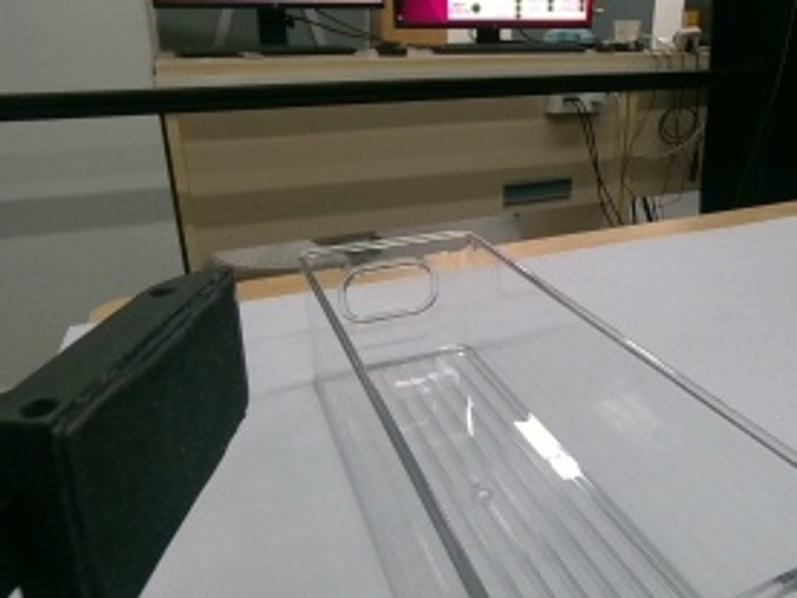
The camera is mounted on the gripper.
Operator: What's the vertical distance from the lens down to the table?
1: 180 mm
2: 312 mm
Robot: 1
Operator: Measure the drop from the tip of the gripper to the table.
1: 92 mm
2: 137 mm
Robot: 2
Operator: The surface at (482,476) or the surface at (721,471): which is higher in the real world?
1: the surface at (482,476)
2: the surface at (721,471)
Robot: 2
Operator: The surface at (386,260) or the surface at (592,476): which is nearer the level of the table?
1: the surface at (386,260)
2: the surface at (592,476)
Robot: 2
